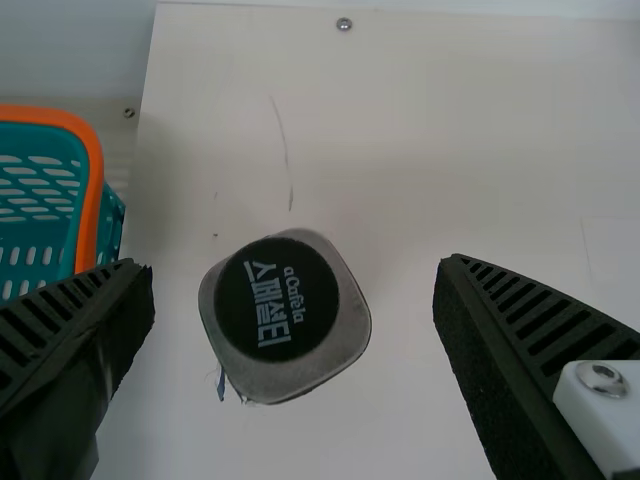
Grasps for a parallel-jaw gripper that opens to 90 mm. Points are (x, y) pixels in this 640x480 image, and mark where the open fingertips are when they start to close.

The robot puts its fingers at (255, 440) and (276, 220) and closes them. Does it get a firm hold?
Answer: Yes

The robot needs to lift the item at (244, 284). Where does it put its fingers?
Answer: [[187, 365], [366, 254]]

